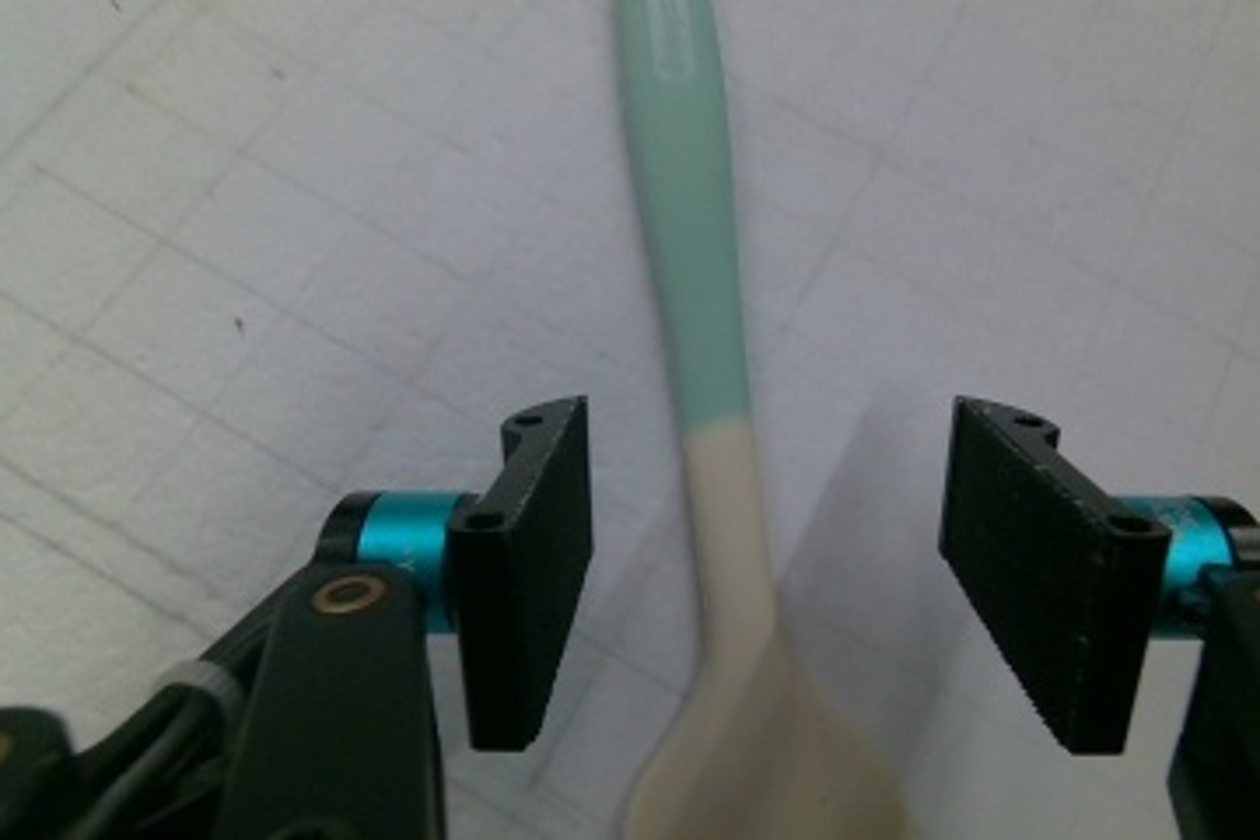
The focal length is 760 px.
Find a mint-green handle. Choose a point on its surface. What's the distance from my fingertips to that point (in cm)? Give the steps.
Where the fingertips would meet: pixel (761, 470), depth ≈ 11.4 cm
Mint-green handle: pixel (663, 138), depth ≈ 13.5 cm
Forward = object depth - fingertip depth = 13.5 - 11.4 = 2.1 cm
Right of the fingertips ≈ -1.6 cm
Down from the fingertips ≈ -5.8 cm
Total distance = √(forward² + right² + down²) = √(2.1² + (-1.6)² + (-5.8)²) = 6.4 cm
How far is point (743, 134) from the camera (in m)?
0.139
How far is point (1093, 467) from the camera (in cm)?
12.7
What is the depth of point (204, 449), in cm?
11.4
